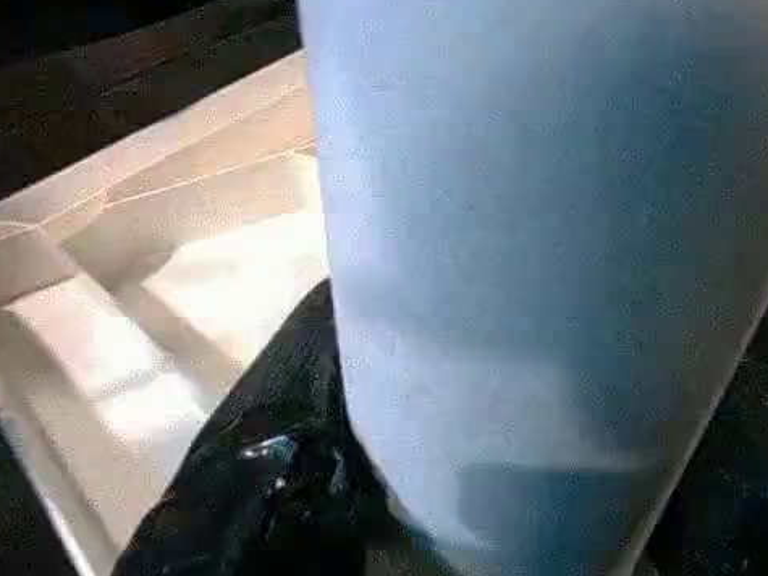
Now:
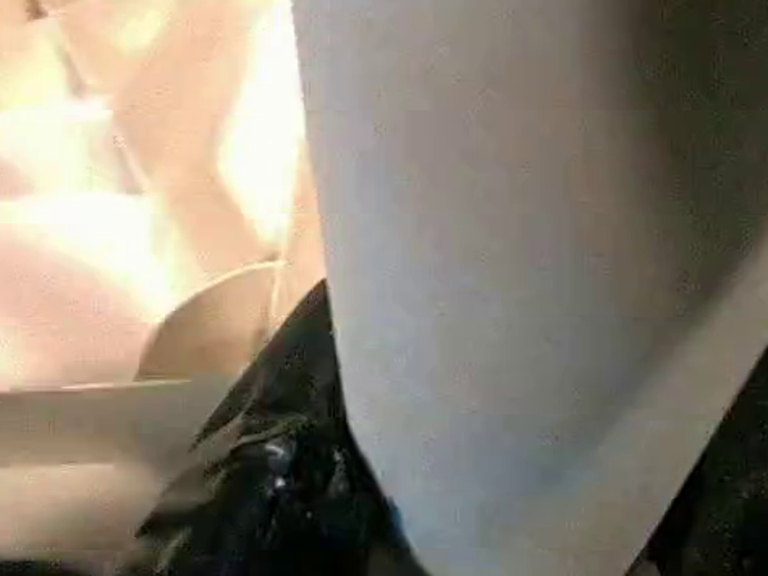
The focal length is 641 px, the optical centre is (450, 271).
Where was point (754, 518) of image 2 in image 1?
on the gripper
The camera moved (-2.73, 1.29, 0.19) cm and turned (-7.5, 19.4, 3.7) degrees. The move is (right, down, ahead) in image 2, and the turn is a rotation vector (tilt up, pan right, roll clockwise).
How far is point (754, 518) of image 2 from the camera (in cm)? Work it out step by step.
Match in image 1: it moves with the camera, so can't triangulate
Estimated depth ≈ 6.5 cm
